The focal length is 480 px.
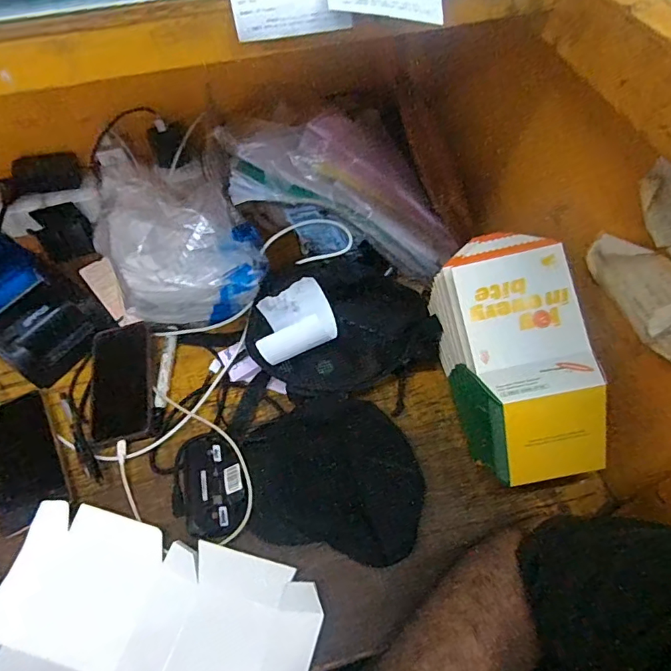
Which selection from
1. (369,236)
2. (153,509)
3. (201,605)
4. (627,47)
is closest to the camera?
(627,47)

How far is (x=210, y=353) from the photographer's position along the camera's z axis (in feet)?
2.146

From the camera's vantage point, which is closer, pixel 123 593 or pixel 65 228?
pixel 123 593

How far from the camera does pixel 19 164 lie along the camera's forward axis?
0.772m

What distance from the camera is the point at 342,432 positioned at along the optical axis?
54.8 centimetres

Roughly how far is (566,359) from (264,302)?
34.2 cm

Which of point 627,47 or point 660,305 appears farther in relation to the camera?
point 660,305

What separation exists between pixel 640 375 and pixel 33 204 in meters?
0.862

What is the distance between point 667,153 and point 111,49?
1.250 feet

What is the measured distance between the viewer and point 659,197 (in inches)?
14.32

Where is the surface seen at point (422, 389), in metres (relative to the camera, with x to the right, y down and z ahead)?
(0.112, 0.071, 0.602)

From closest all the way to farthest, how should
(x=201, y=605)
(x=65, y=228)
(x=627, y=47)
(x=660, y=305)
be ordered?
(x=627, y=47), (x=660, y=305), (x=201, y=605), (x=65, y=228)

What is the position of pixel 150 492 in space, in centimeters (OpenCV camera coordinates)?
(-21.2, 18.3, 54.6)

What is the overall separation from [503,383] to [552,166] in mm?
240

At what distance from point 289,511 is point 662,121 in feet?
1.539

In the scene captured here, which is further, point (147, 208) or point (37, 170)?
point (37, 170)

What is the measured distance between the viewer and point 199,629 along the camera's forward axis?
1.530 feet

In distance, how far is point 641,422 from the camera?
0.432m

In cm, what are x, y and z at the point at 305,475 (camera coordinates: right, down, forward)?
(-3.3, 16.0, 53.3)

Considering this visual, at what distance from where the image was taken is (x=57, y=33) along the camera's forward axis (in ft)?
1.117

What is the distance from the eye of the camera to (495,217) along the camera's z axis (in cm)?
61.7

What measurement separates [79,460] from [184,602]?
0.215m

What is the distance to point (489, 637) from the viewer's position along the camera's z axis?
0.313 m
